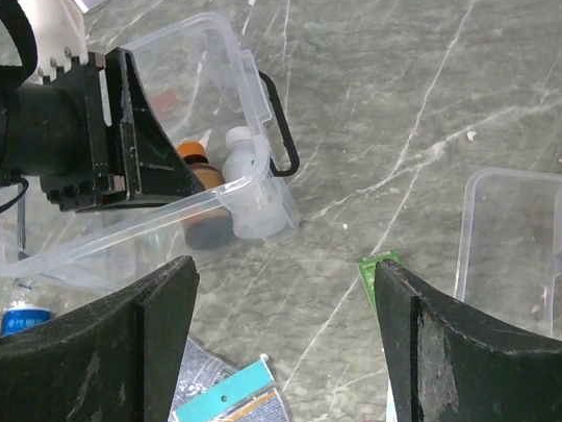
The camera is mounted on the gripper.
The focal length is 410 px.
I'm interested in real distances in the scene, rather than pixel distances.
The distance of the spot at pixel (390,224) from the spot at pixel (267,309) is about 129 mm.
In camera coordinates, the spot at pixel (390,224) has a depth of 351 mm.
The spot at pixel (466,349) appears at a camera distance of 65 mm.
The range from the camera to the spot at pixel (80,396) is 72 mm.
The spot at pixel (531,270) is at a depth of 308 mm.
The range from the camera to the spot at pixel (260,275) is 365 mm.
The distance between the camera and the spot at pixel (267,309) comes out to 351 mm.
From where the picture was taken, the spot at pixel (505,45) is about 387 mm away.
